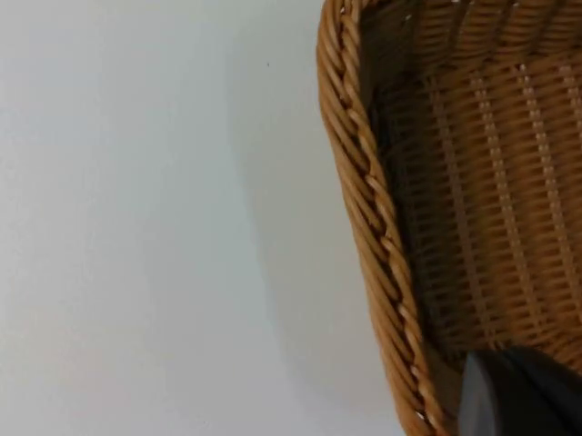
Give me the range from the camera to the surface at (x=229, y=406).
approximately 0.250m
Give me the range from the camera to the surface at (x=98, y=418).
approximately 0.244m
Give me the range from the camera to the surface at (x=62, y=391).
approximately 0.242m
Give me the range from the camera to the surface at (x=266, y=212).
approximately 0.262m
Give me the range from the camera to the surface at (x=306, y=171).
approximately 0.266m
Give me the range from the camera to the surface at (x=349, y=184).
approximately 0.195m
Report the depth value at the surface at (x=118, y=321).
approximately 0.249m
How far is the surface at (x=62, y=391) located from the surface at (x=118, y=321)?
approximately 0.037m
